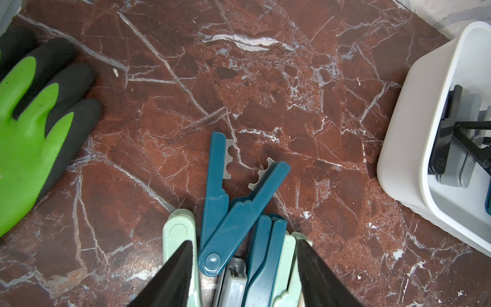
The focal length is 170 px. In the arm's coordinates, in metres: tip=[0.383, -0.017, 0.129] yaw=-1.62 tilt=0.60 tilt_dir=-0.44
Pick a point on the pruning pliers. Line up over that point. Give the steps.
Pruning pliers: pixel (239, 220)
Going straight down, the gripper lands at: (223, 210)
Error right in the image ≈ 0.017 m
Error up in the image ≈ -0.010 m
Image right, in the arm's axes = (cos(yaw), sin(yaw)) = (cos(-1.62), sin(-1.62)) = (-0.049, -0.999)
Image up, in the arm's axes = (-sin(yaw), cos(yaw)) = (0.999, -0.049)
Move = error right × image right + error up × image up = 0.017 × (-0.049, -0.999) + (-0.010) × (0.999, -0.049) = (-0.011, -0.016) m
New position = tip + move = (0.383, -0.017) + (-0.011, -0.016) = (0.372, -0.033) m
Length of the move = √((-0.011)² + (-0.016)²) = 0.019 m
Lined up before moving (within 0.02 m)? 0.019 < 0.02, so yes
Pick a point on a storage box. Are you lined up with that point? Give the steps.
Storage box: pixel (403, 138)
Going straight down, the gripper lands at: (223, 210)
Error right in the image ≈ 0.232 m
Error up in the image ≈ 0.076 m
Image right, in the arm's axes = (cos(yaw), sin(yaw)) = (cos(-1.62), sin(-1.62)) = (-0.049, -0.999)
Image up, in the arm's axes = (-sin(yaw), cos(yaw)) = (0.999, -0.049)
Move = error right × image right + error up × image up = 0.232 × (-0.049, -0.999) + 0.076 × (0.999, -0.049) = (0.065, -0.235) m
New position = tip + move = (0.383, -0.017) + (0.065, -0.235) = (0.448, -0.252) m
Length of the move = √(0.065² + (-0.235)²) = 0.244 m
Lined up (within 0.02 m)? 0.244 ≥ 0.02, so no
